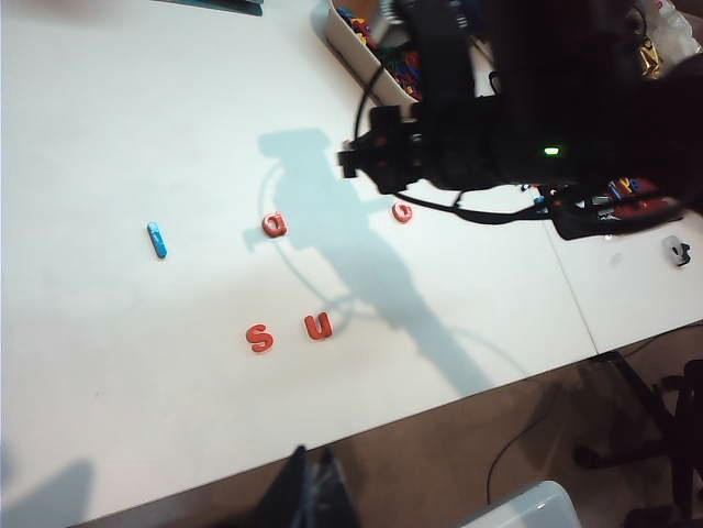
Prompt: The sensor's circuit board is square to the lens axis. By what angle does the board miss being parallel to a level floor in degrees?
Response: 36°

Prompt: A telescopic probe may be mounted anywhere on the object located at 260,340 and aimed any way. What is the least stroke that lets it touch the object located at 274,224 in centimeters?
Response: 9.0 centimetres

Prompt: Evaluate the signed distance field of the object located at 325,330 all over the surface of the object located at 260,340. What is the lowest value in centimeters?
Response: 3.5 centimetres

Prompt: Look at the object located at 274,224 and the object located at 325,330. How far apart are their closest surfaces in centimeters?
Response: 8.3 centimetres

